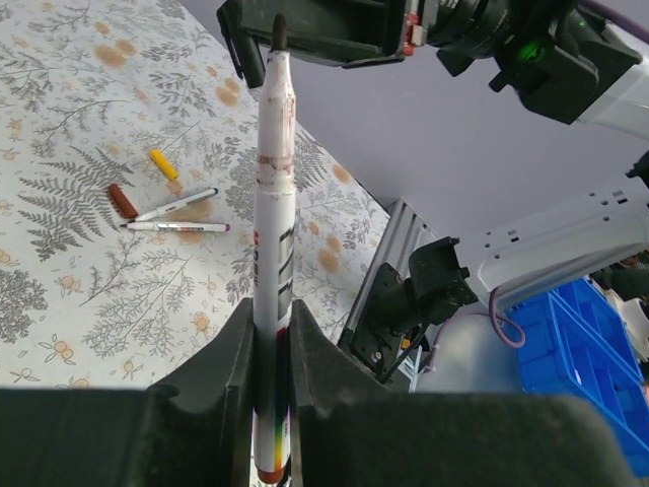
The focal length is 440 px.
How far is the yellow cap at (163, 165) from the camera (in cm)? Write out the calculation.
True size ~ 4.3 cm
Edges: (151, 150), (174, 178)
Size in pixels = sqrt((174 - 151)**2 + (178 - 150)**2) = 36 px
Distance = focal length * true size / size in pixels = 440 * 4.3 / 36 = 52.6 cm
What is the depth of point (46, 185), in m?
0.421
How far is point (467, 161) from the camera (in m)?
0.779
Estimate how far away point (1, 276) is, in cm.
35.5
